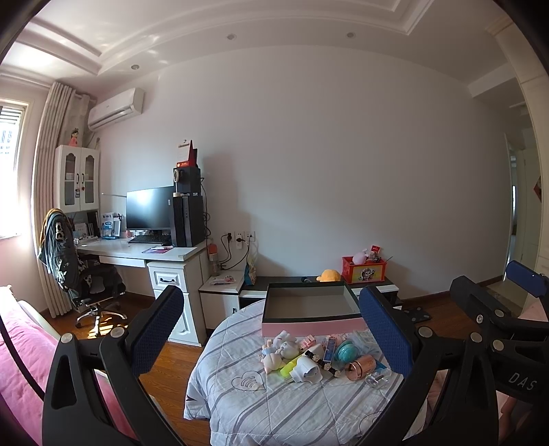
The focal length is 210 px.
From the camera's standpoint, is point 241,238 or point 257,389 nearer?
point 257,389

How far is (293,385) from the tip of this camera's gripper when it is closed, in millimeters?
347

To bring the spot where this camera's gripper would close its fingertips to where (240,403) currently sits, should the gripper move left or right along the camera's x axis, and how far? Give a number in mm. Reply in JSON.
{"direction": "left", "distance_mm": 53}

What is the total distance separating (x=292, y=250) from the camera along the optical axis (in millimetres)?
1729

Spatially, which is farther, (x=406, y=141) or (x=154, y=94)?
(x=154, y=94)

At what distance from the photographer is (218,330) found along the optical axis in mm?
533

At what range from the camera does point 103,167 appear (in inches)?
71.59

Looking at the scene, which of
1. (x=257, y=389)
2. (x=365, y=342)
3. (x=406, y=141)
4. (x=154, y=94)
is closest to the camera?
(x=257, y=389)

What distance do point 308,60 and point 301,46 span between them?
21.8 centimetres

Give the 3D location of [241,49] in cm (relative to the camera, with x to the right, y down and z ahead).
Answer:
(-28.4, -177.1, 156.0)

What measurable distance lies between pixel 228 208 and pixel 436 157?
2076 millimetres

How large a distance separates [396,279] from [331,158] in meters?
1.256

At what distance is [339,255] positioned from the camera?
1.703 m

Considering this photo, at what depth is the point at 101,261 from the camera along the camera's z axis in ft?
4.252

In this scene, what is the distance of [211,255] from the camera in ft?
5.407

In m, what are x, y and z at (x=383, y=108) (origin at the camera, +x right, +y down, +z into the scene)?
(1.061, -1.089, 1.532)

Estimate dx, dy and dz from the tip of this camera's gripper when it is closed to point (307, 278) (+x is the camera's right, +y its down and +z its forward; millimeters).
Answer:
(304, 391, 1522)

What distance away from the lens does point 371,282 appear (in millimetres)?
1473

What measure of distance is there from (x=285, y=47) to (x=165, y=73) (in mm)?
1299

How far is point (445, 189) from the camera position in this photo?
155.0cm

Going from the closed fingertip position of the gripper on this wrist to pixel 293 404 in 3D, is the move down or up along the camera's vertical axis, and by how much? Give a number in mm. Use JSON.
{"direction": "down", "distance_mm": 287}

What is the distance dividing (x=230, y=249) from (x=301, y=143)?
3.504 ft

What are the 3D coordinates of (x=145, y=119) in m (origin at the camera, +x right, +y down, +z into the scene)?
(-1.288, -1.099, 1.715)

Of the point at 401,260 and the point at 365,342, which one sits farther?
the point at 401,260

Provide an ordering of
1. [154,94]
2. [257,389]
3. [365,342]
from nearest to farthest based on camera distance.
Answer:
[257,389] < [365,342] < [154,94]

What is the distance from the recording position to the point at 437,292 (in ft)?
5.432

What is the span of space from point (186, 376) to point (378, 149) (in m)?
2.278
